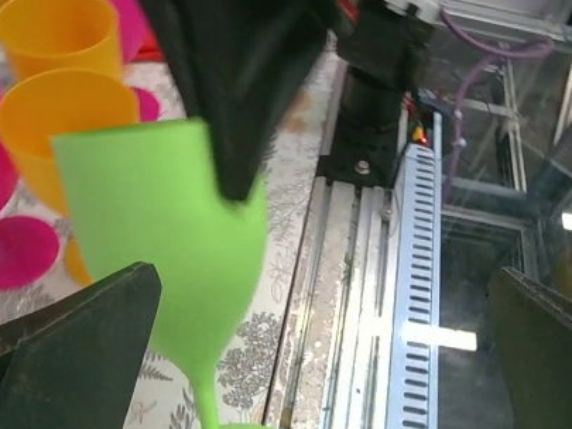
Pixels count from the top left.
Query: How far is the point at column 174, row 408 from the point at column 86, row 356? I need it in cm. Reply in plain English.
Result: The estimated distance from the point at column 86, row 356 to the point at column 174, row 408 is 32.1 centimeters.
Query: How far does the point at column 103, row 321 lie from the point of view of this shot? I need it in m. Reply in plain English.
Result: From where the picture was taken, the point at column 103, row 321 is about 0.118 meters away.
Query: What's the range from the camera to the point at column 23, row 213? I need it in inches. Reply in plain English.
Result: Relative to the camera, the point at column 23, row 213 sits at a depth of 19.7 inches.
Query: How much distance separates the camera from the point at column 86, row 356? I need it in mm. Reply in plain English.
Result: In this image, the depth of the point at column 86, row 356 is roughly 111 millimeters.
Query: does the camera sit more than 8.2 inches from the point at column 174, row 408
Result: yes
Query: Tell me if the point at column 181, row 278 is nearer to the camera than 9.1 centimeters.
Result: no
